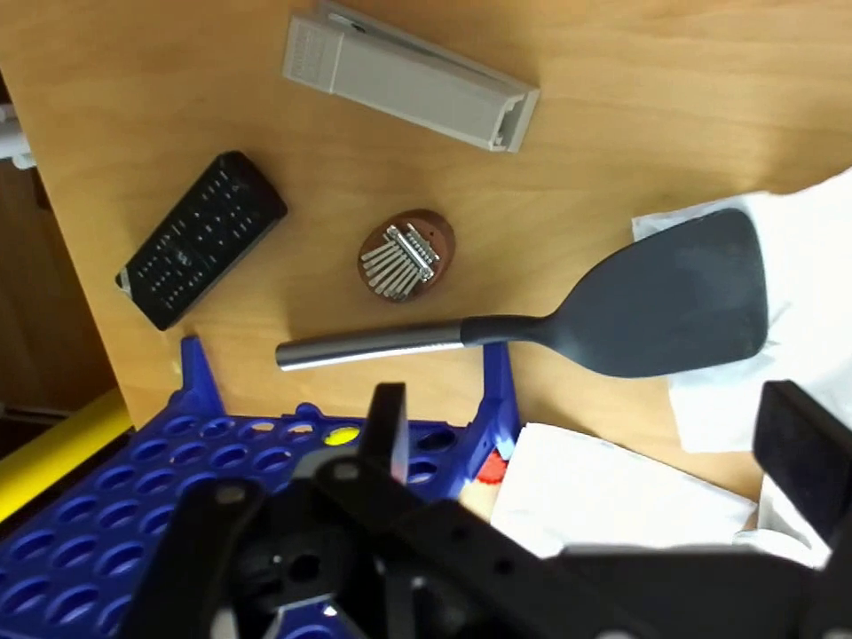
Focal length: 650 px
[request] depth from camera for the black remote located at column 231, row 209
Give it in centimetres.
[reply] 44.0 cm
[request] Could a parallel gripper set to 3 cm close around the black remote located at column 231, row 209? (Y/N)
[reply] N
